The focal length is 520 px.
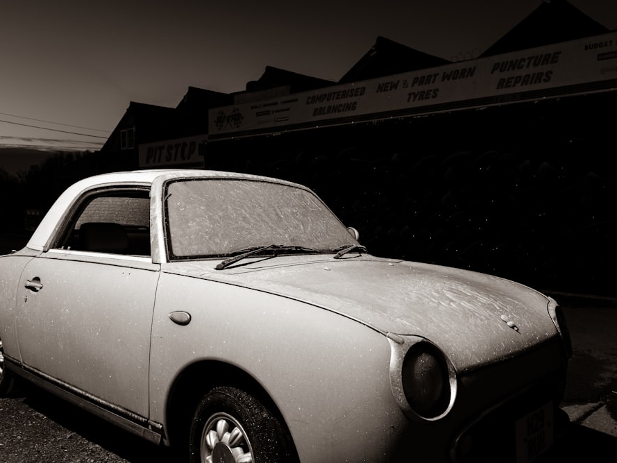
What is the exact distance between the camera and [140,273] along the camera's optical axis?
2.53m

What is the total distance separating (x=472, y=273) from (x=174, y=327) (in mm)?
1711

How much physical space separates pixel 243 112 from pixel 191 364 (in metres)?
12.8

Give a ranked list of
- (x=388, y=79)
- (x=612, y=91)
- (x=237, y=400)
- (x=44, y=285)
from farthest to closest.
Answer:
1. (x=388, y=79)
2. (x=612, y=91)
3. (x=44, y=285)
4. (x=237, y=400)

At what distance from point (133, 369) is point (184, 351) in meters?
0.41

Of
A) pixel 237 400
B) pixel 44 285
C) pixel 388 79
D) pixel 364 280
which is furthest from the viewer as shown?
pixel 388 79

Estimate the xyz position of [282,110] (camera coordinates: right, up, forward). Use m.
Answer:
(-0.65, 3.06, 13.14)

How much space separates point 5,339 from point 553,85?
8.82 metres

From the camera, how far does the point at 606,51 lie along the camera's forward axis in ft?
26.8

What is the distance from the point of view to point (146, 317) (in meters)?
2.37

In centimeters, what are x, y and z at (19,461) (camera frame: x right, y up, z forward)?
(-153, -122, 278)

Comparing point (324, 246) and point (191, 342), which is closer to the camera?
point (191, 342)

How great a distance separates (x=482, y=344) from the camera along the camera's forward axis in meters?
1.92

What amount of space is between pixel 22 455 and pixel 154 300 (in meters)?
1.35

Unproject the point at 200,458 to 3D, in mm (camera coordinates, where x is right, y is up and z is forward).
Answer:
(-451, -946, 2171)

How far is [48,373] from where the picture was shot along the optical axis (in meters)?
2.99

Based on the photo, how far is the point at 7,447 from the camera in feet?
9.69

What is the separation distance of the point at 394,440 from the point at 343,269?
107 cm

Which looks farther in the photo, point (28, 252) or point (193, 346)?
point (28, 252)

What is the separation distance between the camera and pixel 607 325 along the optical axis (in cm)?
641

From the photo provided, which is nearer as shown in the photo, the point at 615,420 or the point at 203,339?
the point at 203,339

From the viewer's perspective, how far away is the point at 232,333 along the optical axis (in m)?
2.00

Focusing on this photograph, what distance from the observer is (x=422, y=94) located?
34.7 ft
